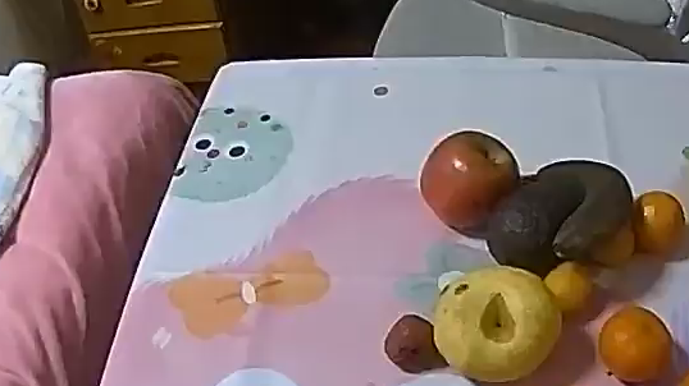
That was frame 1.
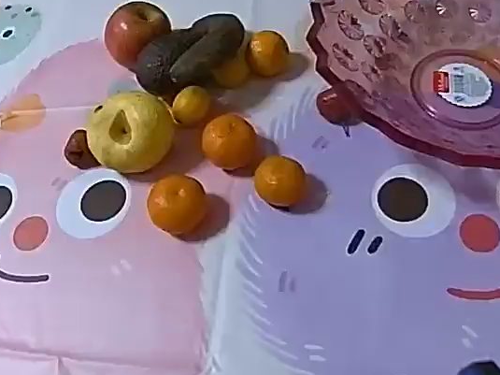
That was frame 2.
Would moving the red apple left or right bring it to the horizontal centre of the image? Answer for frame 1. left
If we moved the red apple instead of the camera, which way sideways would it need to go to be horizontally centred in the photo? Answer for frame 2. right
